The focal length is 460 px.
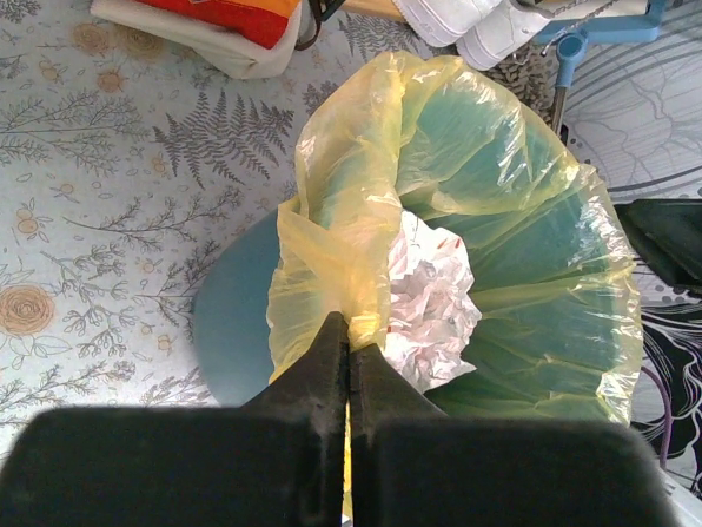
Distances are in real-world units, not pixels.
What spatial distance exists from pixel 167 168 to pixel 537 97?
0.572 m

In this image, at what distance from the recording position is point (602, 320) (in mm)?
264

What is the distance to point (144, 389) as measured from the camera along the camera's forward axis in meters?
0.390

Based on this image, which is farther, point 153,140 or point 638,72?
point 638,72

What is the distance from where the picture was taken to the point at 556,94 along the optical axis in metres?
0.733

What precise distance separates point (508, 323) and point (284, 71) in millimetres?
391

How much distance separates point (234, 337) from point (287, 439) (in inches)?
15.68

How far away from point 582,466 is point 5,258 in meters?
0.426

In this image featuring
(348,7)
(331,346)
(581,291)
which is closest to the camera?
(331,346)

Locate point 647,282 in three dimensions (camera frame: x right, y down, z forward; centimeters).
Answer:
(49.7, 3.2, 76.0)

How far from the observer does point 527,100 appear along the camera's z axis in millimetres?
715

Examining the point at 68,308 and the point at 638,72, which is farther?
the point at 638,72

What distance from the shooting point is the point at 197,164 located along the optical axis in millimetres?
452

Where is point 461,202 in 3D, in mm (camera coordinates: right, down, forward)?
(68, -38, 286)

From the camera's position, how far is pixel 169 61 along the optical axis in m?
0.451

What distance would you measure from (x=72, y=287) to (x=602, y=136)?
820mm

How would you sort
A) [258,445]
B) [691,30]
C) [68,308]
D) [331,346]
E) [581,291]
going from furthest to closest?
1. [691,30]
2. [68,308]
3. [581,291]
4. [331,346]
5. [258,445]

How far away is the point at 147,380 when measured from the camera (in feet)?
1.290

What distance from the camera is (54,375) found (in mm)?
355

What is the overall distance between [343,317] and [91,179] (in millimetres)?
348

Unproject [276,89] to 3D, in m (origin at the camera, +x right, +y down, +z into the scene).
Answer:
(-0.083, -0.194, 0.518)

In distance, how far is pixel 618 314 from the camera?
10.30 inches

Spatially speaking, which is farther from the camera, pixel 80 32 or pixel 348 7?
pixel 348 7
